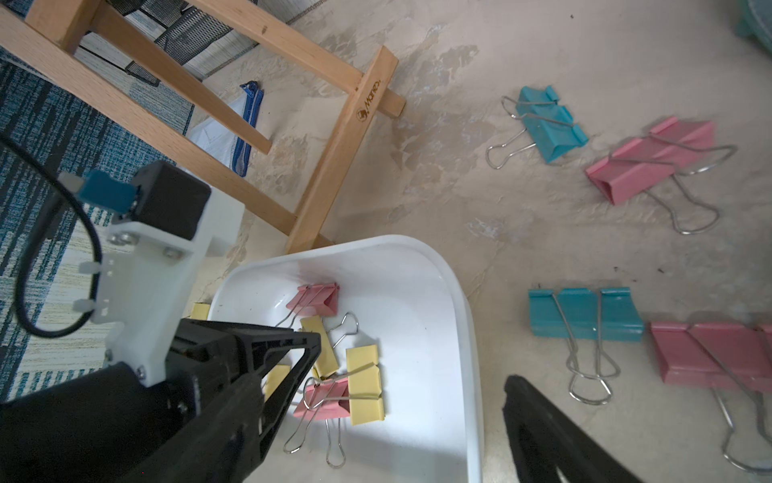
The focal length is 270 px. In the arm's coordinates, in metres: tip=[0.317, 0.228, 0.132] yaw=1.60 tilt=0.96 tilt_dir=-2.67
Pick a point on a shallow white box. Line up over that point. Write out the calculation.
Shallow white box: pixel (469, 335)
Where the gripper would land: (470, 374)
Offset right in the image ≈ 0.018 m
Offset up in the image ≈ 0.020 m
Image right, in the arm's axes = (cos(yaw), sin(yaw)) = (cos(1.60), sin(1.60)) = (-0.029, 1.000)
Image up, in the arm's axes = (-sin(yaw), cos(yaw)) = (-1.000, -0.029)
Move = offset right × image right + offset up × image up = 0.018 × (-0.029, 1.000) + 0.020 × (-1.000, -0.029) = (-0.021, 0.017) m
Goal = tip + move = (0.317, 0.228) + (-0.021, 0.017) = (0.296, 0.245) m
Distance to move = √((-0.021)² + 0.017²) = 0.027 m
Lined up before the move (within 0.02 m)? 0.027 ≥ 0.02, so no
